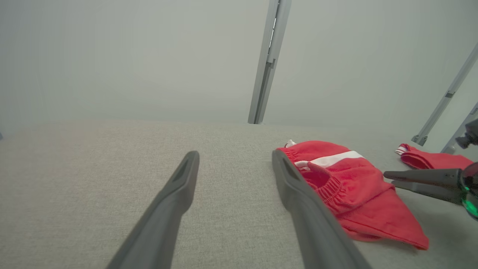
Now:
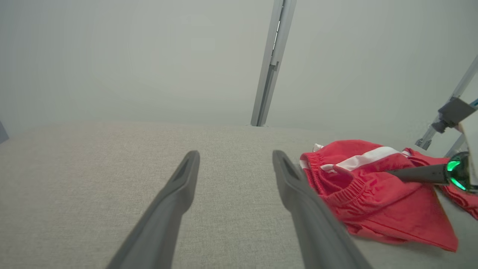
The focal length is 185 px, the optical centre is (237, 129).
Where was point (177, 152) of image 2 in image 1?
[173, 150]
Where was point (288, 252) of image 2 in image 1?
[285, 247]
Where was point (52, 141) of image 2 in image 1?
[47, 140]
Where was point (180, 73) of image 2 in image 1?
[176, 71]
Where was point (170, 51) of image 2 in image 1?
[165, 49]
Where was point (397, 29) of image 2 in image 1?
[392, 26]
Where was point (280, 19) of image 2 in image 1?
[276, 16]
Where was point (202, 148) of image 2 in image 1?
[198, 145]
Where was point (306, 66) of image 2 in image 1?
[303, 63]
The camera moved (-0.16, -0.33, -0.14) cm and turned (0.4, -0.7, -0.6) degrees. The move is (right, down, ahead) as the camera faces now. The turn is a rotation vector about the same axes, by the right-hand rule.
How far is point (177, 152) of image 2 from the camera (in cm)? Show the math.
Match in image 1: (173, 150)
Lens distortion: small
With the camera's turn undone = (173, 150) rotated by (-0.4, 0.7, 0.6) degrees = (175, 151)
Disparity in x = 175 - 177 = -2 px, too small to triangulate
Depth by eye ~ 31.6 cm
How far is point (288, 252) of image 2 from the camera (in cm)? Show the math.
Match in image 1: (285, 247)
Lens distortion: small
With the camera's turn undone = (285, 247) rotated by (-0.4, 0.7, 0.6) degrees = (286, 250)
Disparity in x = 286 - 288 = -2 px, too small to triangulate
Depth by eye ~ 19.2 cm
